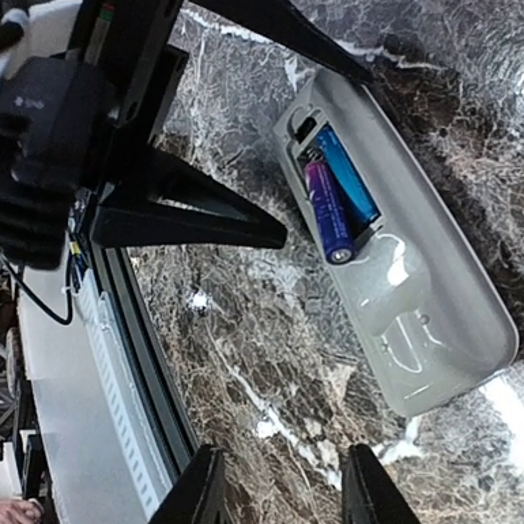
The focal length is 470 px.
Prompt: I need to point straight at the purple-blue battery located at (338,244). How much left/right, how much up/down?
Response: 0.017m to the right and 0.018m up

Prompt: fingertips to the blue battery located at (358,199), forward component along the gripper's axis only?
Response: Approximately 0.081m

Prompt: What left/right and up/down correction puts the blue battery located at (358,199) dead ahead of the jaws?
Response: 0.024m to the right and 0.029m up

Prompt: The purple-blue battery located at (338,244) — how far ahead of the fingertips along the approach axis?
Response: Approximately 0.071m

